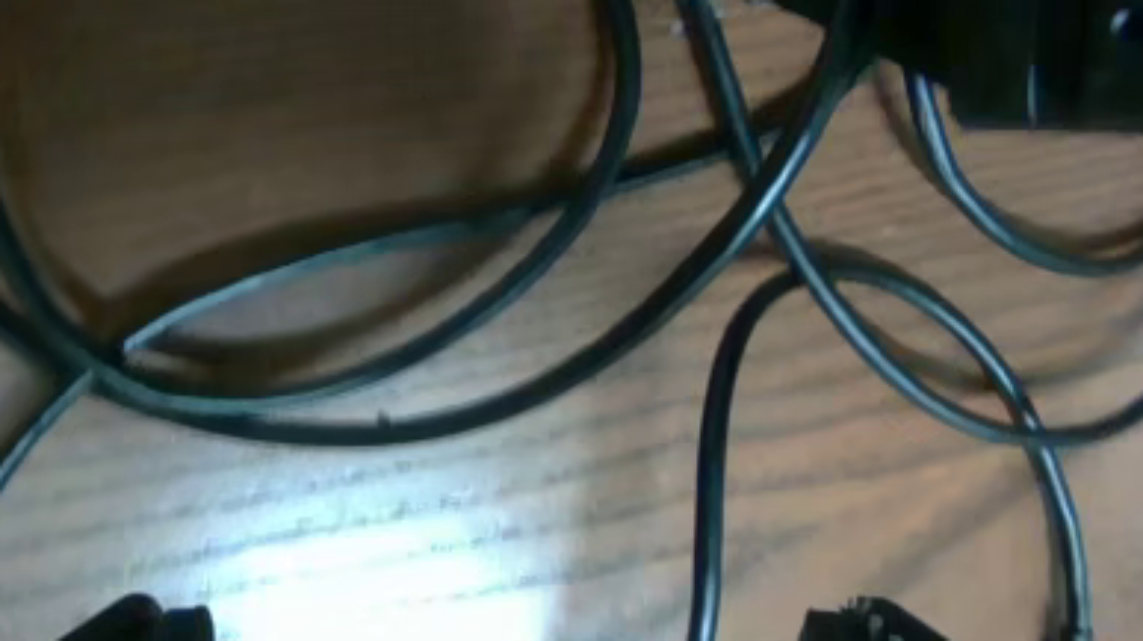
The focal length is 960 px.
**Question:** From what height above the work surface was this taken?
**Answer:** roughly 172 mm

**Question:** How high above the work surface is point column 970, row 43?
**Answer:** roughly 91 mm

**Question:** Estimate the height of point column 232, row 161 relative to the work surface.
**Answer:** roughly 0 mm

